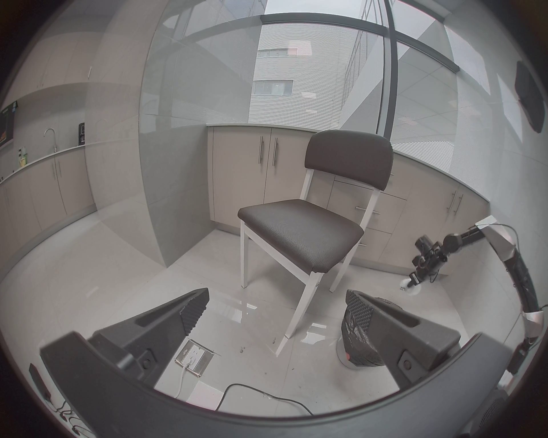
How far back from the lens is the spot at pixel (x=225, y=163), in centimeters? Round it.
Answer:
85 centimeters
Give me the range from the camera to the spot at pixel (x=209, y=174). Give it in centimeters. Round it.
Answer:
91 centimeters
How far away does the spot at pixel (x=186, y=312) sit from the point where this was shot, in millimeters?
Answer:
69 millimeters
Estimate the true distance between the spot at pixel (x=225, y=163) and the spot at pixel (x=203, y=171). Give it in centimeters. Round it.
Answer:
16 centimeters
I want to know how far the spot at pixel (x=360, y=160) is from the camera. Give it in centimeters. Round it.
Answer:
50 centimeters
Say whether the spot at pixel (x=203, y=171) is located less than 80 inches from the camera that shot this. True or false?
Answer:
true
